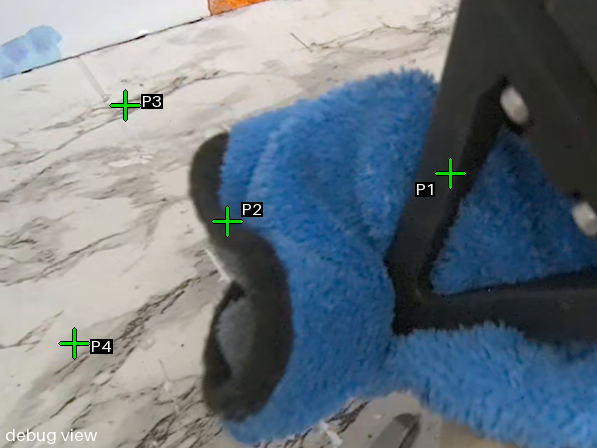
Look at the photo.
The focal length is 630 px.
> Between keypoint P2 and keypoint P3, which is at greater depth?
keypoint P3
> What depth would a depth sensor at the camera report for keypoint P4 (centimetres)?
28
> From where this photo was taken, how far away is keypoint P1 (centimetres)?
11
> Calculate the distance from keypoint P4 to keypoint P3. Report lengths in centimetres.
17
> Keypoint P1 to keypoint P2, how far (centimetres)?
5
